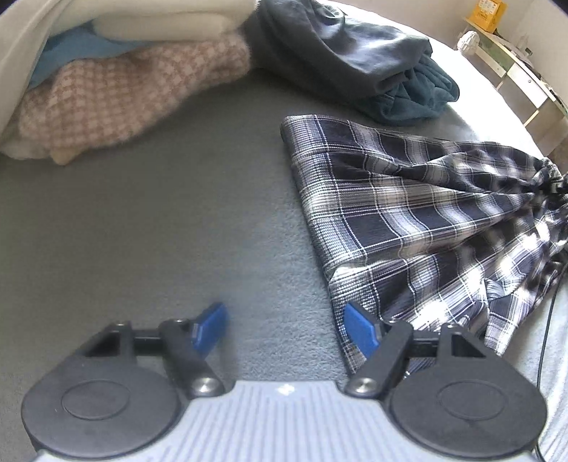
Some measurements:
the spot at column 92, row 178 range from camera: 17.8 centimetres
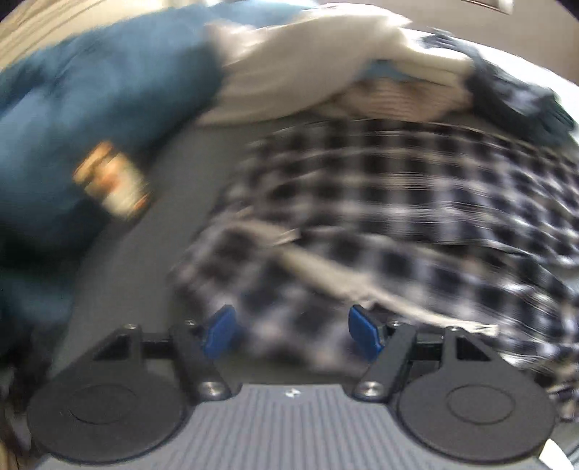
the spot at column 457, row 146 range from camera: 30.3 centimetres
